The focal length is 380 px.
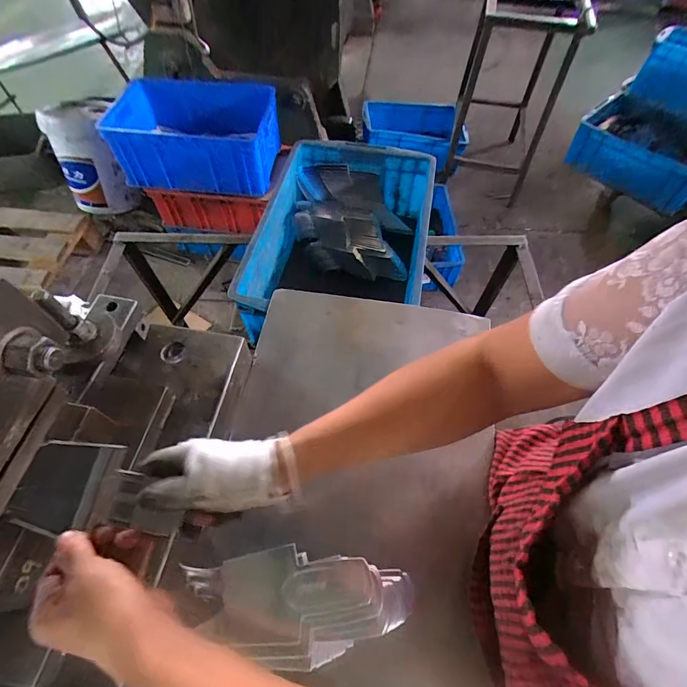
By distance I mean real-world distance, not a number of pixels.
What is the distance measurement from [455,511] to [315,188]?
69.7 cm

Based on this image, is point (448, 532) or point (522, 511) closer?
point (522, 511)

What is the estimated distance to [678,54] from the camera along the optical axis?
4.064ft

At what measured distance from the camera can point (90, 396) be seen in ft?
1.360

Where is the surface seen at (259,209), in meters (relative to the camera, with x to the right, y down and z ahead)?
(-0.299, -0.478, 1.346)

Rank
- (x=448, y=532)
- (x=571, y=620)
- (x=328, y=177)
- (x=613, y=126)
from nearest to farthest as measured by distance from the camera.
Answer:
(x=571, y=620)
(x=448, y=532)
(x=328, y=177)
(x=613, y=126)

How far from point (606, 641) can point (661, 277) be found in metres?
0.201

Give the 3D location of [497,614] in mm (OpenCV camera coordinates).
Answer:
(148, 260, 362)

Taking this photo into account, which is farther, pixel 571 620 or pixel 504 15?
pixel 504 15

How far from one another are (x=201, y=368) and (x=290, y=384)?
0.420 ft

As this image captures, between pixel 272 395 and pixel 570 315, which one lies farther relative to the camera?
pixel 272 395

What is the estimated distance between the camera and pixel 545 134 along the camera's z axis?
160.3 cm

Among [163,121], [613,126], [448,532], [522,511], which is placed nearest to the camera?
[522,511]

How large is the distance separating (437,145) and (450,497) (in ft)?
5.655

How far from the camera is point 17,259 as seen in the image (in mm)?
1434

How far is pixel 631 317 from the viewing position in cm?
22.2

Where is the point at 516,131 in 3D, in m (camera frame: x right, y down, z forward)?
(0.856, -1.050, 1.865)

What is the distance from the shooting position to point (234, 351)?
48.6cm

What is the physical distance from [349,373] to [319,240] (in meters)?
0.362

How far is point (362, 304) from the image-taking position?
59.5 cm

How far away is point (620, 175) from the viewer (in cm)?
130.8

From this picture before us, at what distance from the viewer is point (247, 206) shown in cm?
135.0

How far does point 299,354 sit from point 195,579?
0.977 feet
